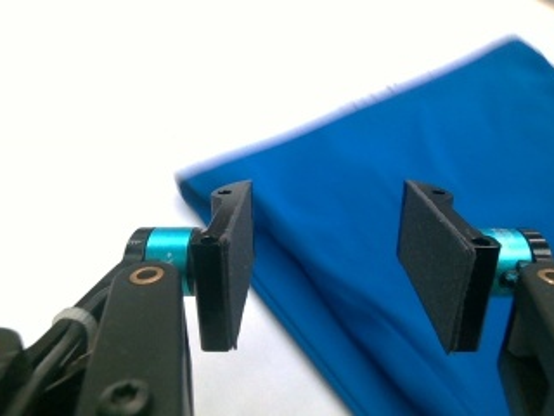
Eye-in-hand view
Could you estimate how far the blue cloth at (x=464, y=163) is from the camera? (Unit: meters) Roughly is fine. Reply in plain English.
The depth of the blue cloth at (x=464, y=163) is 0.25 meters.
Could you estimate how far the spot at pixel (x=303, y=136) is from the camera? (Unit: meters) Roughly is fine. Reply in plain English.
The depth of the spot at pixel (x=303, y=136) is 0.25 meters.
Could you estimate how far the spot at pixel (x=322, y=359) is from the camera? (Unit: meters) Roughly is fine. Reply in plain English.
The depth of the spot at pixel (x=322, y=359) is 0.16 meters.
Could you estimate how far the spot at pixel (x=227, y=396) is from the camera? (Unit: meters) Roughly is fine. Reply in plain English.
The depth of the spot at pixel (x=227, y=396) is 0.15 meters.
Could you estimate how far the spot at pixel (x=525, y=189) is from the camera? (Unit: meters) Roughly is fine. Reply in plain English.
The depth of the spot at pixel (x=525, y=189) is 0.24 meters.
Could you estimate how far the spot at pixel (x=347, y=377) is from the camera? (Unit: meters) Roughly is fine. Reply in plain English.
The depth of the spot at pixel (x=347, y=377) is 0.16 meters.
